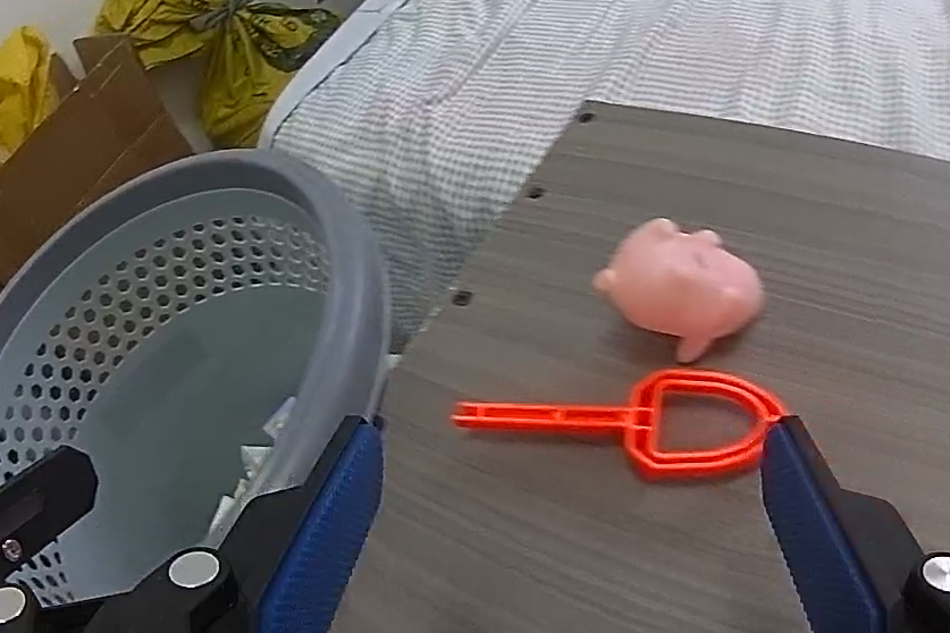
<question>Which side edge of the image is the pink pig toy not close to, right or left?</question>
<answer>left</answer>
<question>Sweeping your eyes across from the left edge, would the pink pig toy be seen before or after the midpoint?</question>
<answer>after</answer>
